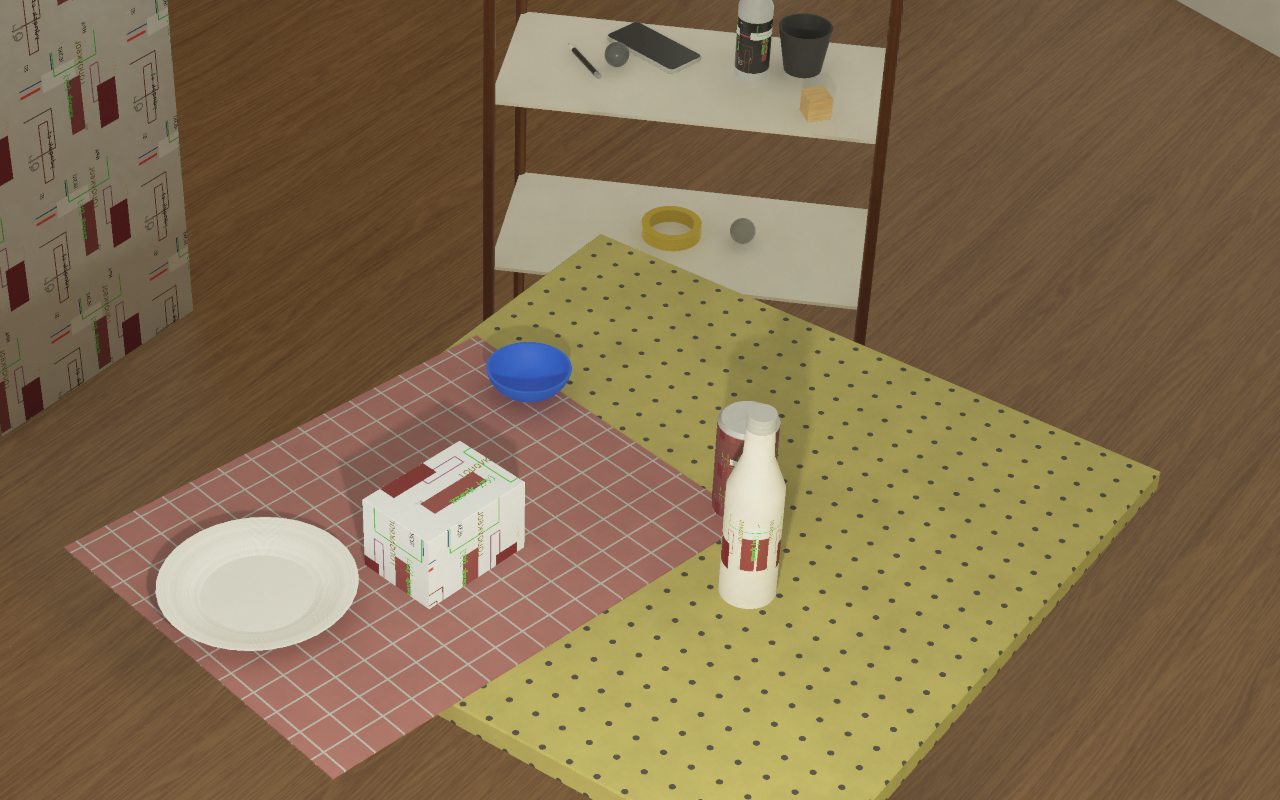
Would you say the bowl at (529,371) sits under 19 feet away from the camera? Reply YES or NO.
YES
Which lies at a shorter distance from the camera: the box at (444,524) or the point at (257,68)?
box at (444,524)
Give the depth of the plate at (257,583) relative to the camera. (in feet)
8.5
